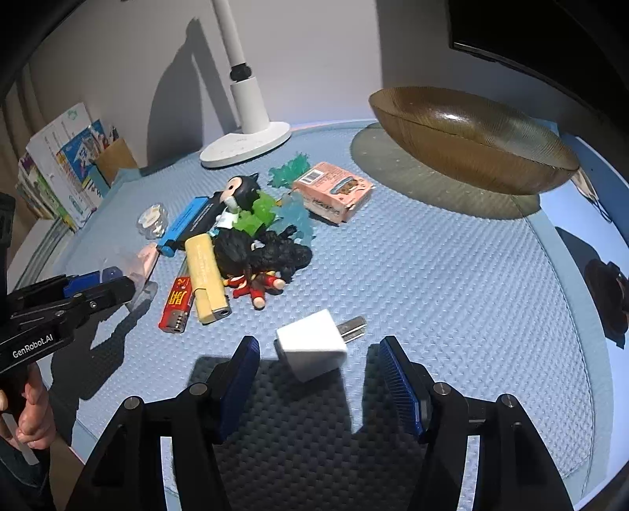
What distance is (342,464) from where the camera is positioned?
0.315 ft

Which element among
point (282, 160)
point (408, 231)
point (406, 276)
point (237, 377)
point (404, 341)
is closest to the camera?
point (237, 377)

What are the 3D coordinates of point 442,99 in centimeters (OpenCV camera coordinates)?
(19.9, -28.1, 26.9)

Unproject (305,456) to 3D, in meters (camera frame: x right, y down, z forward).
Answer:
(-0.006, 0.094, 0.101)

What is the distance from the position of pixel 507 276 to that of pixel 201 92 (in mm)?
563

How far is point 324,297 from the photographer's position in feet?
0.518

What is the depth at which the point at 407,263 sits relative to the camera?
6.44 inches

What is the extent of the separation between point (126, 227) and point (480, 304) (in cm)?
43.3

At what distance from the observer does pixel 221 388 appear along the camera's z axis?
0.073 meters

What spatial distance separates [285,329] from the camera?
11.8cm

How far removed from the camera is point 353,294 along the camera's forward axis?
15.6 cm

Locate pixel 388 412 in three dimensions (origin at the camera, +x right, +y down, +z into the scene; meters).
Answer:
(0.038, 0.071, 0.109)

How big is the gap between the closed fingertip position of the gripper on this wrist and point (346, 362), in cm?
2.0

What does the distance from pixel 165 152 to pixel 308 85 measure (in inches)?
14.68

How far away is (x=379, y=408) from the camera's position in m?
0.111

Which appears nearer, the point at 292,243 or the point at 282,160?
the point at 292,243

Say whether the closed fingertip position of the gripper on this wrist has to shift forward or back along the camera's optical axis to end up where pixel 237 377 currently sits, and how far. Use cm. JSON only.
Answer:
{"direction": "back", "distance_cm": 4.8}

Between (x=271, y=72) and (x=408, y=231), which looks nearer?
(x=408, y=231)

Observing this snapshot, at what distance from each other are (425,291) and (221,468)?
169 mm

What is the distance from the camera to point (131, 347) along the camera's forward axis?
155 millimetres

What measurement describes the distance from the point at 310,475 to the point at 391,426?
0.164ft

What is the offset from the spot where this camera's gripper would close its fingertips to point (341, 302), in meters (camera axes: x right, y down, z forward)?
(0.015, -0.020, 0.025)

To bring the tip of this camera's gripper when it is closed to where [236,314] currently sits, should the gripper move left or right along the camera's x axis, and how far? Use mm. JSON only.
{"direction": "left", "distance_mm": 57}

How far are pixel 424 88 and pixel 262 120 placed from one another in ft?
0.891

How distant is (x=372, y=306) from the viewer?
0.486 ft

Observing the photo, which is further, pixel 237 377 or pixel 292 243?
pixel 292 243

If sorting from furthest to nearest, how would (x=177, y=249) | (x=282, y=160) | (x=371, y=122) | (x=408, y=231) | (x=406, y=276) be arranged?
(x=371, y=122)
(x=282, y=160)
(x=177, y=249)
(x=408, y=231)
(x=406, y=276)
